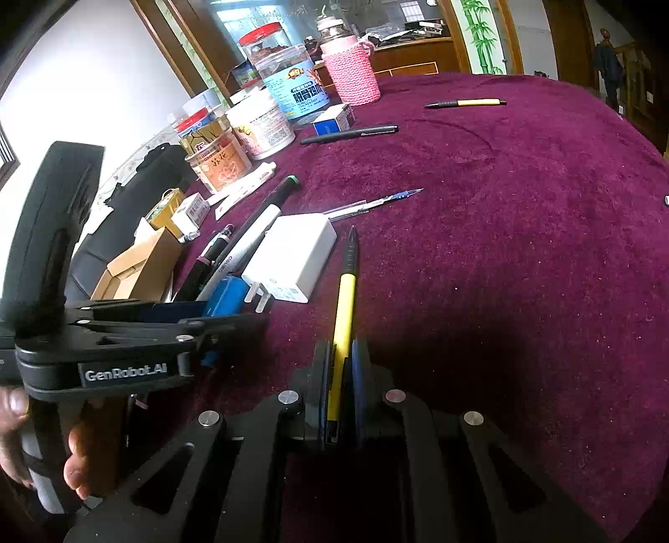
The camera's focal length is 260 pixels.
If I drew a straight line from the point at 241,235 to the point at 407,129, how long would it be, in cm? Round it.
Estimated: 23 centimetres.
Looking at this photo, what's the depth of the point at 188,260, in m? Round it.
I'd say 0.27 metres.
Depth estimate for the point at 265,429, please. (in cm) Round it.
Around 6 centimetres.
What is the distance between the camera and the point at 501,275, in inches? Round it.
That's 5 inches.
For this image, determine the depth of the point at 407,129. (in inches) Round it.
11 inches or so.
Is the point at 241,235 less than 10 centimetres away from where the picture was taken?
no
